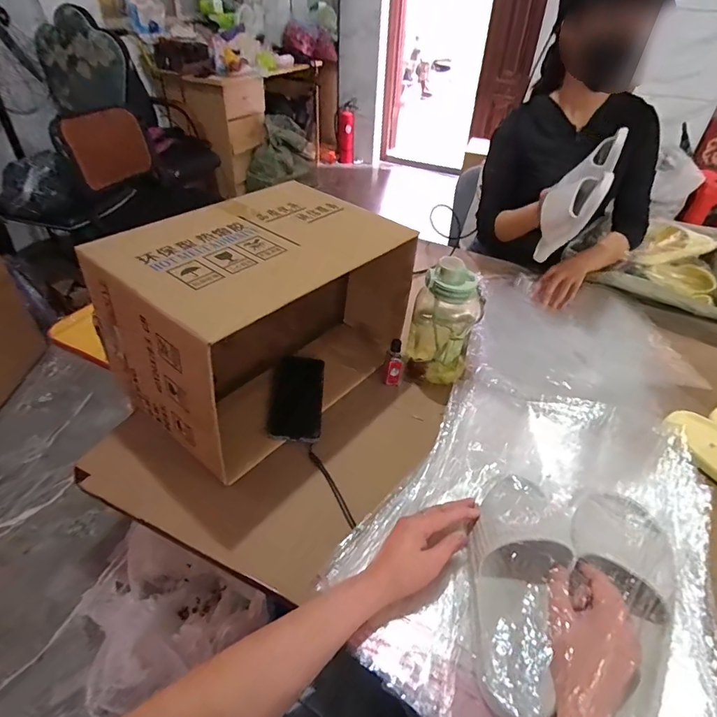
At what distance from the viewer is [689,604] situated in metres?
0.490

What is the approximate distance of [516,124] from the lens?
108.2 cm

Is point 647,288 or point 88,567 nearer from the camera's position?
point 647,288

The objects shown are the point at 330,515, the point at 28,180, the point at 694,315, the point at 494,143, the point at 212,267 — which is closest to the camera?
the point at 212,267

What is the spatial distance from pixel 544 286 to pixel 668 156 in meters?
1.848

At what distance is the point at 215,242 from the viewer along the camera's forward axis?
23.96 inches

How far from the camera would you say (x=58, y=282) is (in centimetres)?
183.2

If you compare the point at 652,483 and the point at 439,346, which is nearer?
the point at 652,483

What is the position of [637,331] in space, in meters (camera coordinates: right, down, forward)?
(0.584, -0.056, 0.940)

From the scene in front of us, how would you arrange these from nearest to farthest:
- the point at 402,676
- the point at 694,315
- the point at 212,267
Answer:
the point at 402,676 < the point at 212,267 < the point at 694,315

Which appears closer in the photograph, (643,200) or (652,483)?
(652,483)

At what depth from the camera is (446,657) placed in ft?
1.495

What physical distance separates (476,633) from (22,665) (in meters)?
1.131

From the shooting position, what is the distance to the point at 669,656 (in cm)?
46.1

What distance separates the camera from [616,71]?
1.008 metres

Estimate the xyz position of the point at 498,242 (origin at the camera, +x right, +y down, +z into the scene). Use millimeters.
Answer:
(371, -307, 1192)

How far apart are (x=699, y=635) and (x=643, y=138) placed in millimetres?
1055

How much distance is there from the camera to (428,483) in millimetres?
604

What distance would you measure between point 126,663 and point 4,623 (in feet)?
1.387

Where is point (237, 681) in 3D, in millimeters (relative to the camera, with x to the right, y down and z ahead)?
(-108, 286, 399)

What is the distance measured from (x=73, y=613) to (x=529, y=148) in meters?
1.568

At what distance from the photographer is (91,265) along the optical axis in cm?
55.6

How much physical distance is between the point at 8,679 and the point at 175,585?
14.93 inches
